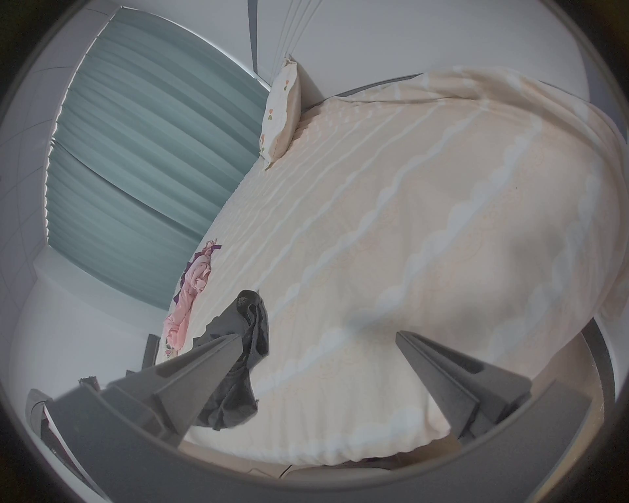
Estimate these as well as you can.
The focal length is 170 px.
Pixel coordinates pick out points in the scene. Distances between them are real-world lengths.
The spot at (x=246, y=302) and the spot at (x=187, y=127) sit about 1719 mm from each other.
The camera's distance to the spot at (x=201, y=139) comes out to 1153 mm.
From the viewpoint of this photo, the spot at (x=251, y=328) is 206 mm away.
